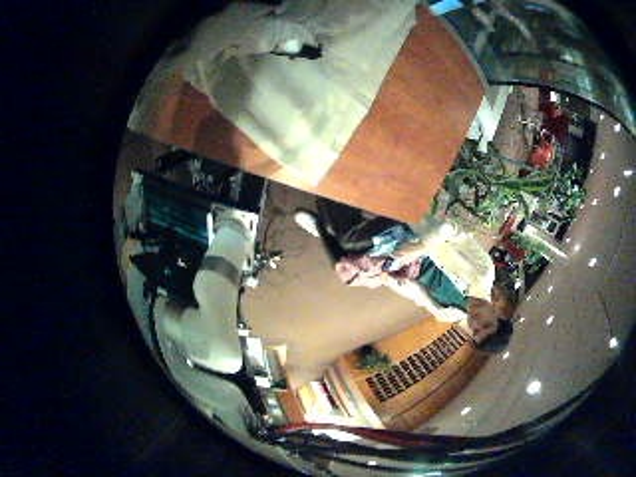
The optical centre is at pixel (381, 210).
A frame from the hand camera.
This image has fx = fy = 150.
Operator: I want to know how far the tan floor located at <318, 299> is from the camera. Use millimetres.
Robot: 1586 millimetres
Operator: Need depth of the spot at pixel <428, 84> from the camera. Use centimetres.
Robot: 30.3 centimetres
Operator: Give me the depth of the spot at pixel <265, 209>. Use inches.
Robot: 35.4 inches
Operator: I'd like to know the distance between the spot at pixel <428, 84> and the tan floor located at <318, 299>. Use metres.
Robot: 2.113 metres
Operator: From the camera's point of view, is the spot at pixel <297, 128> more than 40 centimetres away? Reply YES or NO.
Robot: NO
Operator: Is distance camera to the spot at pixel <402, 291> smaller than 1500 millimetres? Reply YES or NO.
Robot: YES
